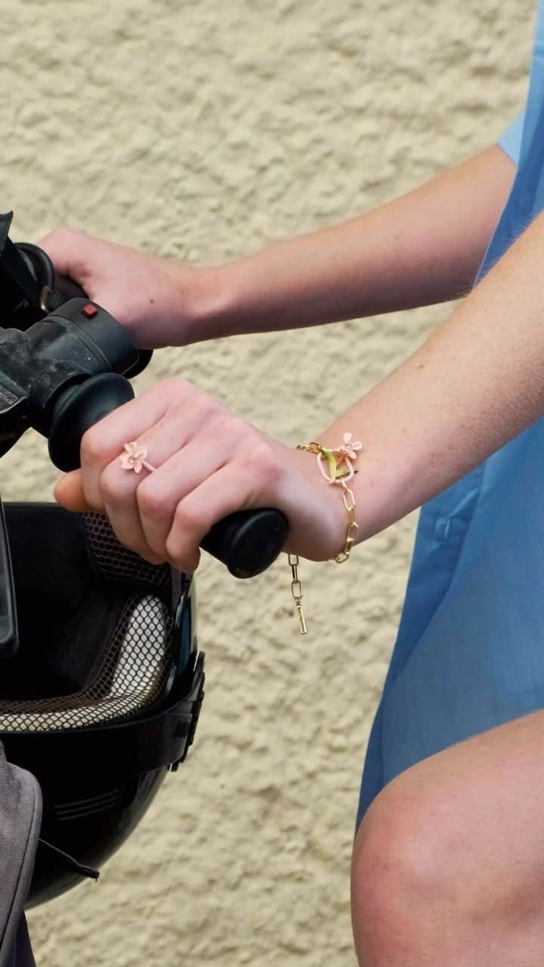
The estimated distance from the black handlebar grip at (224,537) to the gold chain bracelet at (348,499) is seven centimetres.
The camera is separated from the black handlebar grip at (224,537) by seventy-seven centimetres.
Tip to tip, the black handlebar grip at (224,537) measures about twelve centimetres.
